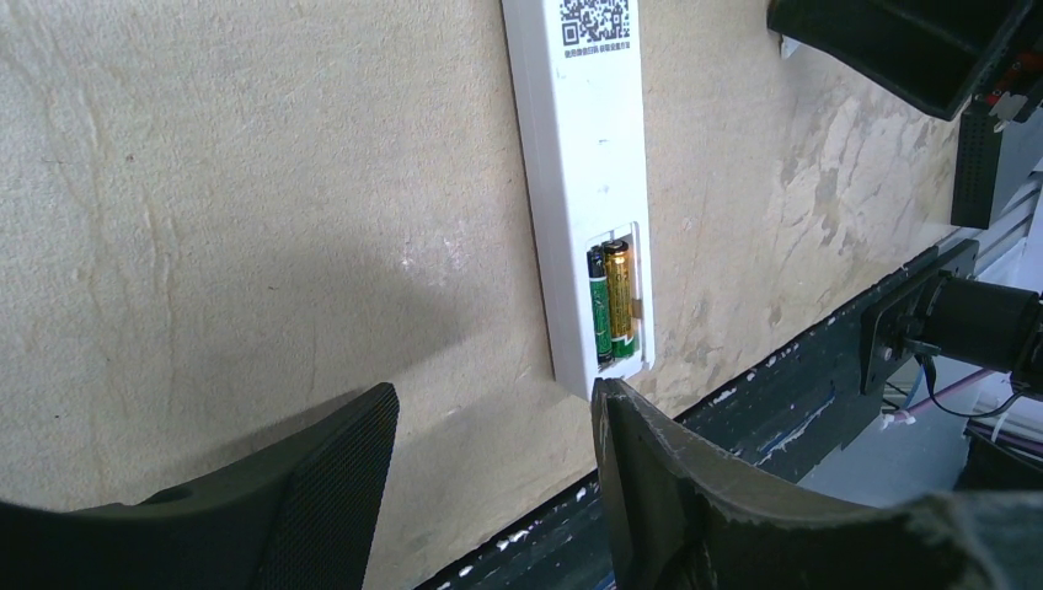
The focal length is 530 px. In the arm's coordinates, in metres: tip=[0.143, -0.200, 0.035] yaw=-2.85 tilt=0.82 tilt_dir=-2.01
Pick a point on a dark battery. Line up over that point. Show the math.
Dark battery: at (595, 257)
Going straight down, the gripper lands at: (452, 355)
Offset right in the image ≈ 0.041 m
Offset up in the image ≈ 0.031 m
Image right, in the arm's axes = (cos(yaw), sin(yaw)) = (cos(-2.85), sin(-2.85)) = (-0.958, -0.287)
Image up, in the arm's axes = (-sin(yaw), cos(yaw)) = (0.287, -0.958)
Move = offset right * image right + offset up * image up = 0.041 * (-0.958, -0.287) + 0.031 * (0.287, -0.958) = (-0.030, -0.041) m
Goal = tip + move = (0.143, -0.200) + (-0.030, -0.041) = (0.113, -0.241) m
Length of the move = sqrt((-0.030)^2 + (-0.041)^2) = 0.051 m
Lined up before moving (within 0.02 m)? 0.051 >= 0.02, so no
